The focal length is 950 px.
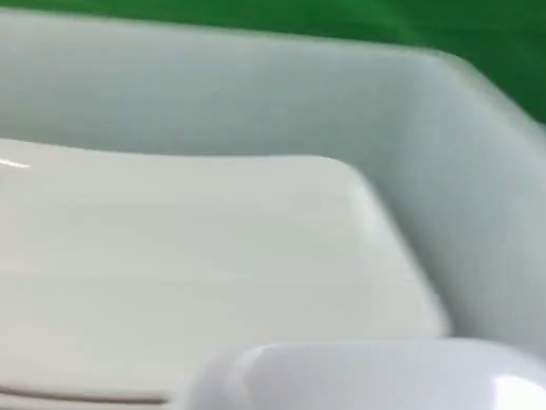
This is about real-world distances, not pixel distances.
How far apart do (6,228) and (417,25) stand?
298 millimetres

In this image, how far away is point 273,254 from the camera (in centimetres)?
48.8

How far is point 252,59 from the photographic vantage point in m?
0.569

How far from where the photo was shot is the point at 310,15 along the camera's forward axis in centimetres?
61.5

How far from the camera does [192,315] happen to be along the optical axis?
428 mm

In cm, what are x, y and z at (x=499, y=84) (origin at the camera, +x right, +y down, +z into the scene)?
(15.7, -8.4, 65.1)

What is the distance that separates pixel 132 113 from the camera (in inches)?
22.55

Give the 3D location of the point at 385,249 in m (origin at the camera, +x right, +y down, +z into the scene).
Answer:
(0.057, 0.023, 0.479)

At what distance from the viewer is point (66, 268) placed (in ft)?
1.499

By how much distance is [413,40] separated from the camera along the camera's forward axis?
2.068ft

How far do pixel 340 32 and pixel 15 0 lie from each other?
0.199 meters

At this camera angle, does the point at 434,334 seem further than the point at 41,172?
No

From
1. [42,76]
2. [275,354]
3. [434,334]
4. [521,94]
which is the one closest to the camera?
[275,354]

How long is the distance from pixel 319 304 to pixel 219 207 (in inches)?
4.39

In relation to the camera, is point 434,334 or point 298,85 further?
point 298,85

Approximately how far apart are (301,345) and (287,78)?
311 mm

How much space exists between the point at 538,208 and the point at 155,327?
173 millimetres

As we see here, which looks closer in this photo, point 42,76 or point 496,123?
point 496,123

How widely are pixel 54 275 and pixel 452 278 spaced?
203mm

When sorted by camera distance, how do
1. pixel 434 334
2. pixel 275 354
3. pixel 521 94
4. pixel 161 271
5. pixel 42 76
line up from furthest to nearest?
pixel 521 94, pixel 42 76, pixel 161 271, pixel 434 334, pixel 275 354

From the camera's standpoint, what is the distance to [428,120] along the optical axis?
56.6 cm

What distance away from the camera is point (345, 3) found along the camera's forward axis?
2.017 ft

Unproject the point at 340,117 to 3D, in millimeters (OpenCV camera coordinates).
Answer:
(41, -54, 587)
